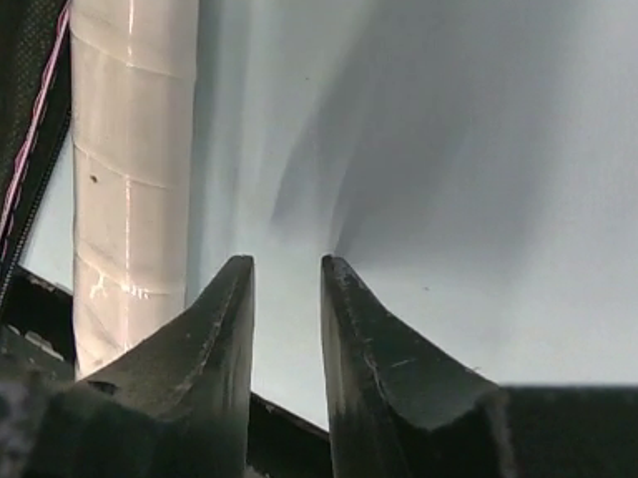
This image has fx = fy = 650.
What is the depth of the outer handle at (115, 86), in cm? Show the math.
Physical size ≈ 2.6 cm
Edges: (72, 86), (193, 86)
Size in pixels = 193 − 72 = 121 px
Depth = focal length × physical size / size in pixels = 650 × 2.6 / 121 = 14.0 cm
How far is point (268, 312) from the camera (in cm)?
16.8
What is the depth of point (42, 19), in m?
0.16
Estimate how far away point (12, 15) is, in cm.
16.6
